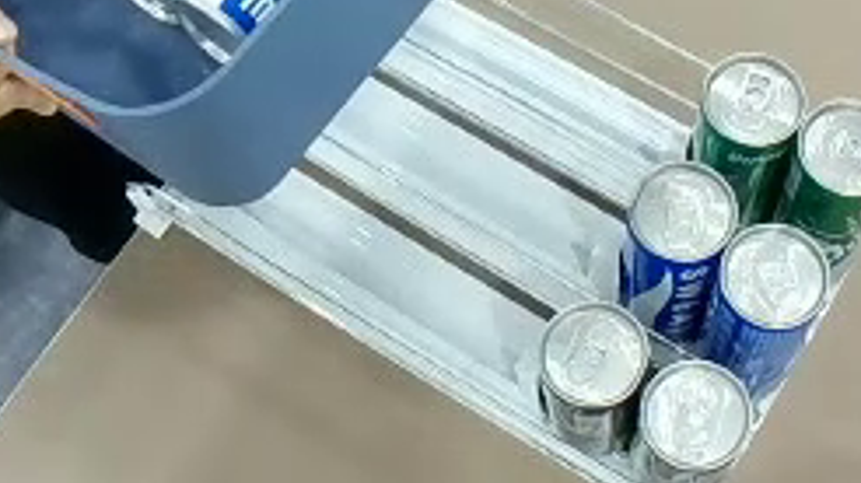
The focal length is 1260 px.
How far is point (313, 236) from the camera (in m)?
0.745
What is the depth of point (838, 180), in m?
0.583
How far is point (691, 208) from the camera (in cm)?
58.3
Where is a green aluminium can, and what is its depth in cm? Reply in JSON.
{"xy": [750, 110], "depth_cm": 60.1}
